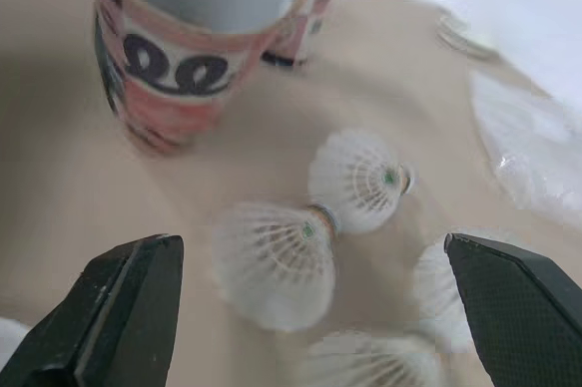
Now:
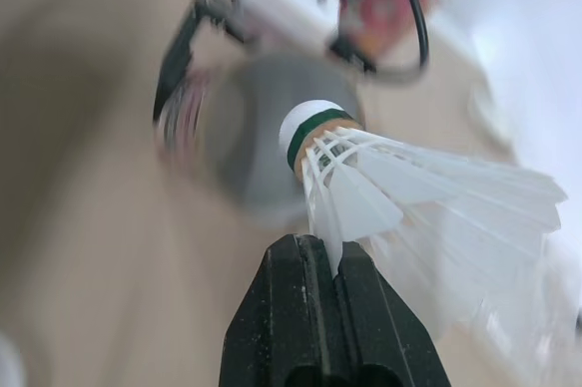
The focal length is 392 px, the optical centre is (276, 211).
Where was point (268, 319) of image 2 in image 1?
on the gripper
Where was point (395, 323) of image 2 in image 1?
on the gripper
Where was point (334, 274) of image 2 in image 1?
on the gripper
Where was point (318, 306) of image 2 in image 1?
on the gripper
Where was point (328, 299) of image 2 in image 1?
on the gripper
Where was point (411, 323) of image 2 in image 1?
on the gripper
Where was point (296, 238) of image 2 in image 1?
on the gripper
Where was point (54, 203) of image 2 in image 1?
[27, 200]
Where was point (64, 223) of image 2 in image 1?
[43, 215]
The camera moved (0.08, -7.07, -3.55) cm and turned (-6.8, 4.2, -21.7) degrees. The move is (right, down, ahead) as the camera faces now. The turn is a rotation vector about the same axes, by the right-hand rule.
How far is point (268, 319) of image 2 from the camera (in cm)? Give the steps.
Same point in image 1: it moves with the camera, so can't triangulate
Depth ≈ 6.3 cm
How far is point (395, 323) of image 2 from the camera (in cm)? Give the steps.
Same point in image 1: it moves with the camera, so can't triangulate
Depth ≈ 6.3 cm
